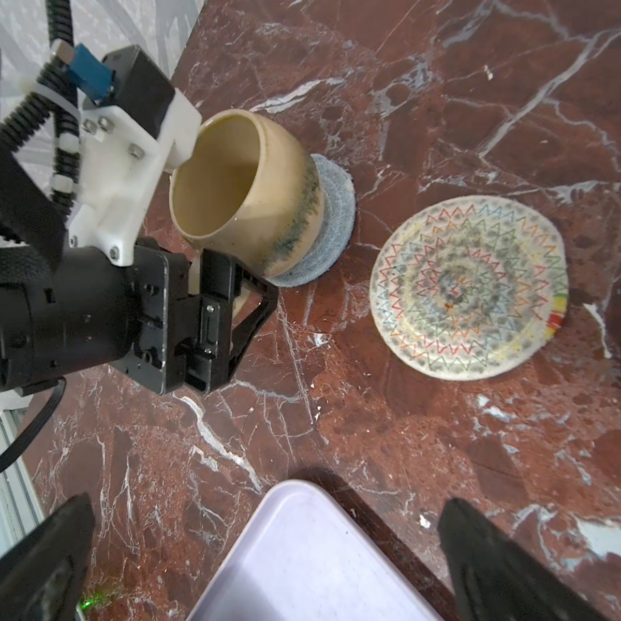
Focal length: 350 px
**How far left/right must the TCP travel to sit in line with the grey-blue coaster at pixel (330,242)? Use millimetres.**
Maybe 57 millimetres to the right.

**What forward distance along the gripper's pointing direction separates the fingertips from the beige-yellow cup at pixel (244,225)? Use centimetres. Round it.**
15 centimetres more.

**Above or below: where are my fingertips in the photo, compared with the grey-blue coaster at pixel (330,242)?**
The fingertips appear below the grey-blue coaster at pixel (330,242) in the photo.

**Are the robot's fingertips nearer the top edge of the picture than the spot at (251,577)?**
Yes.

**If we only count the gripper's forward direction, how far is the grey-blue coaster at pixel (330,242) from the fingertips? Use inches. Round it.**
8 inches from the fingertips.

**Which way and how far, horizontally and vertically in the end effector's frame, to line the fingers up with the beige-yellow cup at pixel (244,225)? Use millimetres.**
You'd move 7 millimetres to the left and 36 millimetres up.

